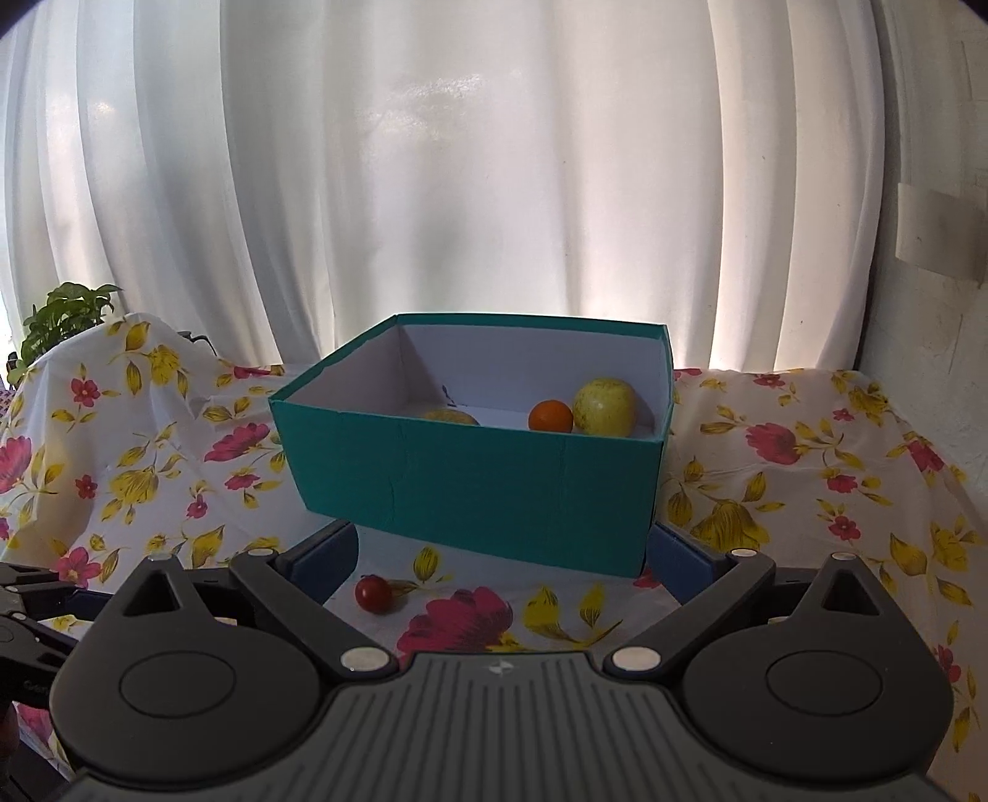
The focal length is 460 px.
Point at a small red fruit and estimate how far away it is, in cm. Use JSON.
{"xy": [375, 597], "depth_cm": 27.2}
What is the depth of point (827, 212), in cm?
42.2
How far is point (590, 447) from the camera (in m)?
0.25
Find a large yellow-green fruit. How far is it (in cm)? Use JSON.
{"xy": [605, 402], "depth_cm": 40.2}
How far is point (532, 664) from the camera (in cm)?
5.6
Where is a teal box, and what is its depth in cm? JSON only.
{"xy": [502, 488], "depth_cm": 28.2}
